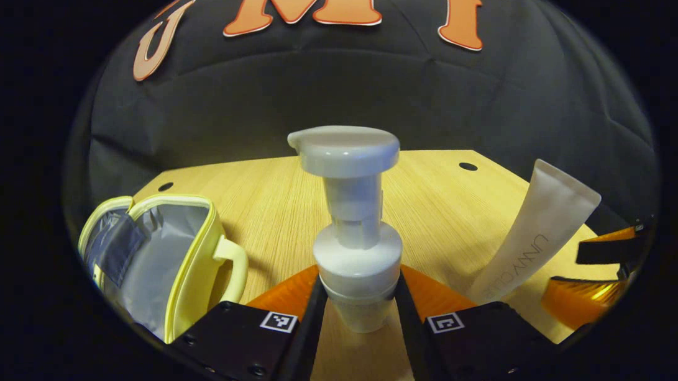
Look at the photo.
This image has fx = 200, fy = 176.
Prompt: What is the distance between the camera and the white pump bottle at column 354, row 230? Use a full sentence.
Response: Relative to the camera, the white pump bottle at column 354, row 230 sits at a depth of 83 mm.

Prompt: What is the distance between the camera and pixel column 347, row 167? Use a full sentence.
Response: Relative to the camera, pixel column 347, row 167 sits at a depth of 64 mm.

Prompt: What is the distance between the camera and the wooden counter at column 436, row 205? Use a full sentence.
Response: Relative to the camera, the wooden counter at column 436, row 205 sits at a depth of 335 mm.

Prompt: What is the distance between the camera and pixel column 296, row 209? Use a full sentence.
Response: Relative to the camera, pixel column 296, row 209 sits at a depth of 347 mm.

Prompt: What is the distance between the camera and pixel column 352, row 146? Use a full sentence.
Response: Relative to the camera, pixel column 352, row 146 sits at a depth of 64 mm.

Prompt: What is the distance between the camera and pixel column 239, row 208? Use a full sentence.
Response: Relative to the camera, pixel column 239, row 208 sits at a depth of 353 mm.

